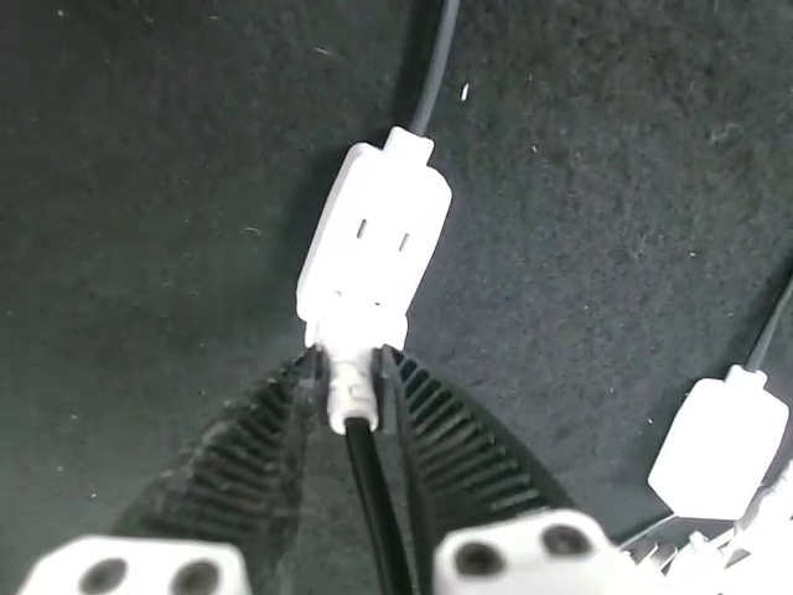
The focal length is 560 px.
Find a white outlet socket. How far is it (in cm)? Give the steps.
Location: (374, 236)
Edge pixels: (319, 224), (428, 263)
Size in pixels = √((428 - 319)² + (263 - 224)²) = 116 px
Physical size ≈ 3.1 cm
Distance from the camera = focal length × physical size / size in pixels = 560 × 3.1 / 116 = 15.0 cm
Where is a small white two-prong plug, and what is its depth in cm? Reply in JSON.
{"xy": [352, 387], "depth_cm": 12.5}
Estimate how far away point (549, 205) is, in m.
0.17
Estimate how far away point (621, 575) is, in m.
0.07
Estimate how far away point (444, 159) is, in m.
0.16
